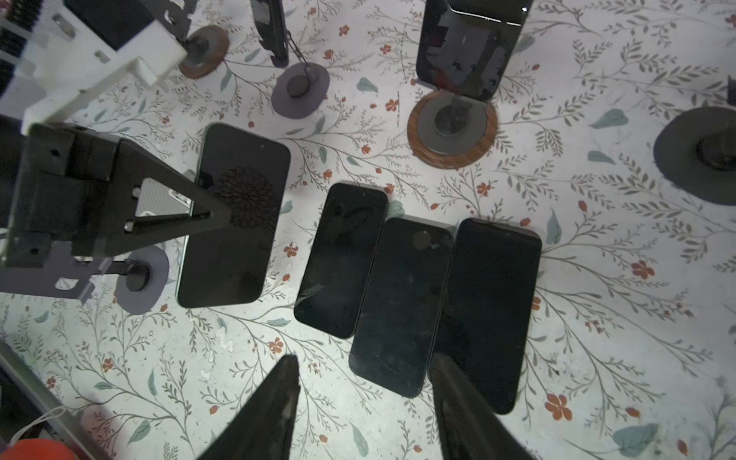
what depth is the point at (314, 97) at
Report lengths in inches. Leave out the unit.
13.4
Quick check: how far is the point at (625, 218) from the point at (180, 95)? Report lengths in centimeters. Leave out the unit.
58.5
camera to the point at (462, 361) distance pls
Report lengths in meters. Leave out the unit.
0.222
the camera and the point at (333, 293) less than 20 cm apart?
No.
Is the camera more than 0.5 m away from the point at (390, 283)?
No.
